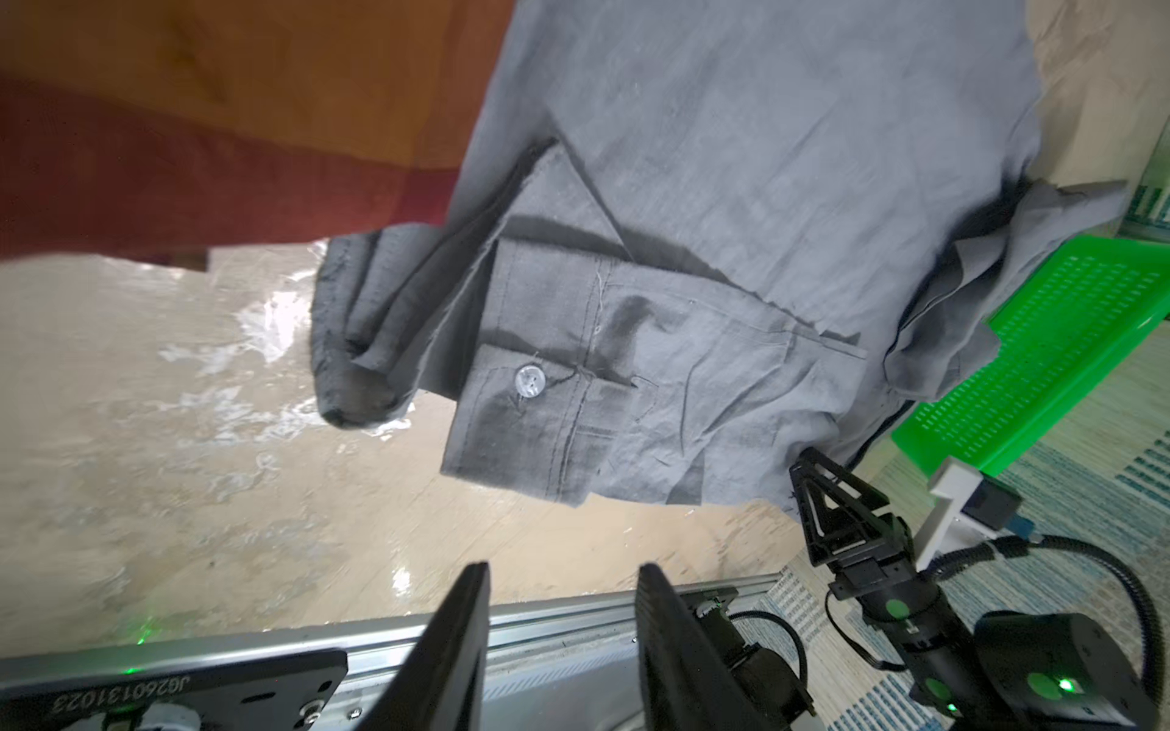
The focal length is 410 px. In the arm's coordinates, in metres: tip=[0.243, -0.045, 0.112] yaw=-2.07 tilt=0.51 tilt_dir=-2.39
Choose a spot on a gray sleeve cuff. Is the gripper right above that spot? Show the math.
Gray sleeve cuff: at (538, 412)
Going straight down, the gripper lands at: (456, 382)
Offset right in the image: about 0.028 m
Offset up in the image: about -0.019 m
Image right, in the arm's axes = (cos(yaw), sin(yaw)) = (cos(-2.07), sin(-2.07)) = (-0.479, -0.878)
Image up, in the arm's axes = (-sin(yaw), cos(yaw)) = (0.878, -0.479)
Move = offset right * image right + offset up * image up = 0.028 * (-0.479, -0.878) + (-0.019) * (0.878, -0.479) = (-0.030, -0.015) m
Target = tip + move = (0.243, -0.045) + (-0.030, -0.015) = (0.213, -0.060) m
Length of the move = sqrt((-0.030)^2 + (-0.015)^2) = 0.034 m
Lined up (within 0.02 m)? 0.034 >= 0.02, so no
